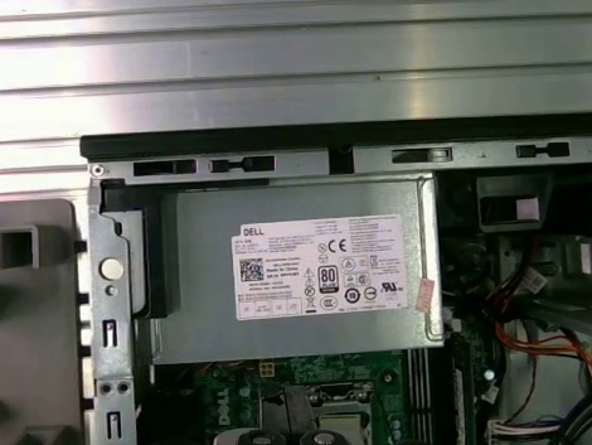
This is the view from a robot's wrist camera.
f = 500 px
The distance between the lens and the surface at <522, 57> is 40.3 centimeters.
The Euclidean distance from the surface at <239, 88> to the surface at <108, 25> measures 11.3 centimeters.
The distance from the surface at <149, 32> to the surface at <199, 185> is 21.6 centimeters.
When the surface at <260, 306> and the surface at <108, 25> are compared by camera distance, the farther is the surface at <108, 25>.
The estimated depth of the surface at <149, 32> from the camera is 37.3 centimeters.
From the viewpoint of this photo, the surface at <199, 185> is 21.6 centimeters away.
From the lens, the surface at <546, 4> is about 40.6 centimeters away.
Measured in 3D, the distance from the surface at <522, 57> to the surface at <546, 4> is 4.8 centimeters.
